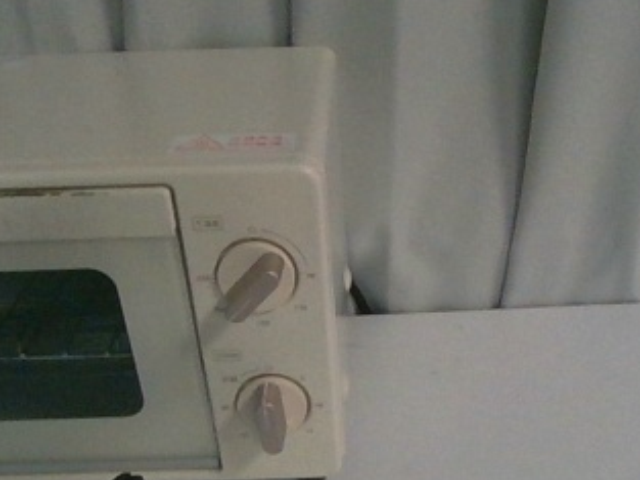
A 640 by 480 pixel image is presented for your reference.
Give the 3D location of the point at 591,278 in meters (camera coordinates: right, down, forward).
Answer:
(0.204, 0.029, 0.598)

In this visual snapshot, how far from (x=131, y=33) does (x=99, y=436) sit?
249 mm

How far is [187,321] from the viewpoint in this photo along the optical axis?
383 millimetres

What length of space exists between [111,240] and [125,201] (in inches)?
0.89

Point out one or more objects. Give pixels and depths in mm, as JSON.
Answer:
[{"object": "curtain", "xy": [602, 23], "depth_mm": 485}]

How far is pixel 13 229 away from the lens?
14.15 inches

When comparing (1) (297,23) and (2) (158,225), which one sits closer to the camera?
(2) (158,225)

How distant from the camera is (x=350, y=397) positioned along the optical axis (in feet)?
1.733

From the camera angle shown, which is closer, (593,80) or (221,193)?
(221,193)

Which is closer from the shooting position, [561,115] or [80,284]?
[80,284]

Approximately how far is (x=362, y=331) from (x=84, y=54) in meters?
0.263

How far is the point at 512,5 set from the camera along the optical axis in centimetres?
50.3

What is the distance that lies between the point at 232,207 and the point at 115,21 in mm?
229

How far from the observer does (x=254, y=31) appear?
0.525 meters

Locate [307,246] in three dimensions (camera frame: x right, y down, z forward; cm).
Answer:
(-0.5, 0.3, 36.0)

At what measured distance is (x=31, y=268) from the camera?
37.3 cm

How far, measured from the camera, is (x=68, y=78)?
47.6cm

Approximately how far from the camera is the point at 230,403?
40.1cm
